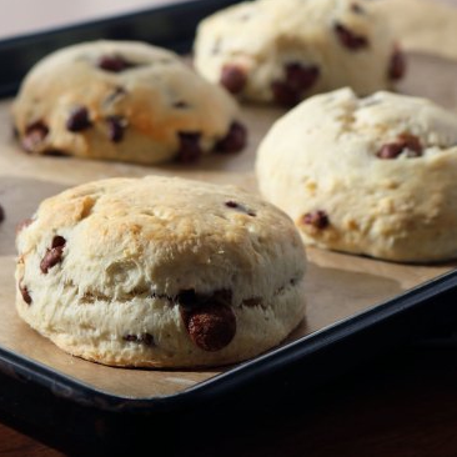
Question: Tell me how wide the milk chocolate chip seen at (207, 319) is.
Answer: Approximately 1.3 cm

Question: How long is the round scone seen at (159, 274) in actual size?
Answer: Approximately 6.6 cm

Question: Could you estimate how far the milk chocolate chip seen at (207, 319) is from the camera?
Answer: Approximately 44.2 cm

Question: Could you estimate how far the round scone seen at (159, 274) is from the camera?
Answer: Approximately 44.5 cm

